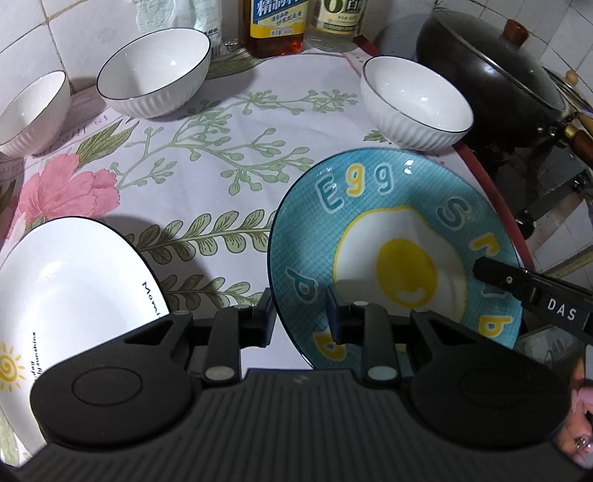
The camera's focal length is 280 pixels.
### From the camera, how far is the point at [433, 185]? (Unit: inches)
8.5 in

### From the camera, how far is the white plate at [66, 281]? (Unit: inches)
6.1 in

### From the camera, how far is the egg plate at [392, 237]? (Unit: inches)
8.1 in

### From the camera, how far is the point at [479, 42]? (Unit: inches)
9.1 in

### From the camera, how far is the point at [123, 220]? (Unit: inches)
7.6 in

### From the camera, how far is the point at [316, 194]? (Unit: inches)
7.6 in

